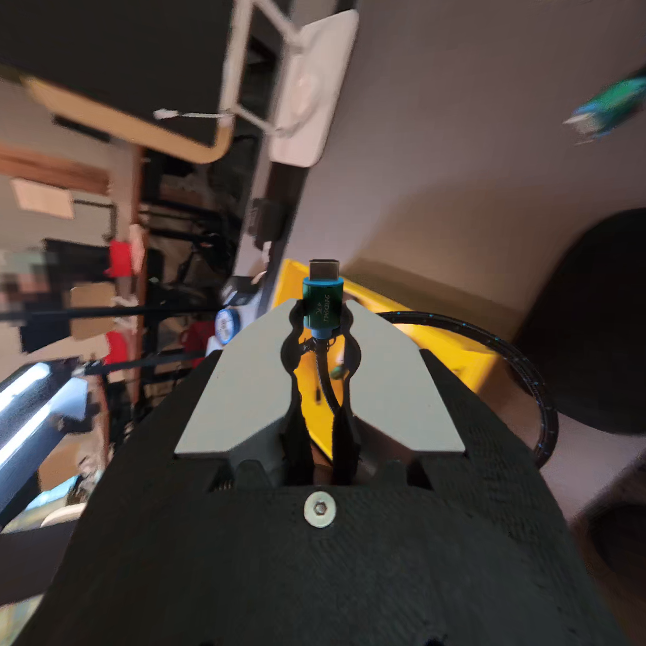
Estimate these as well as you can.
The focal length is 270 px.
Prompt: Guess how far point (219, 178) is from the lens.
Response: It's roughly 2294 mm from the lens.

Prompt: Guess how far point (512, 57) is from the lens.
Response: It's roughly 285 mm from the lens.

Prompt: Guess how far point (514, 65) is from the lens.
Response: It's roughly 285 mm from the lens.

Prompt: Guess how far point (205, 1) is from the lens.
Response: It's roughly 347 mm from the lens.

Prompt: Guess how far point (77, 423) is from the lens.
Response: It's roughly 2654 mm from the lens.

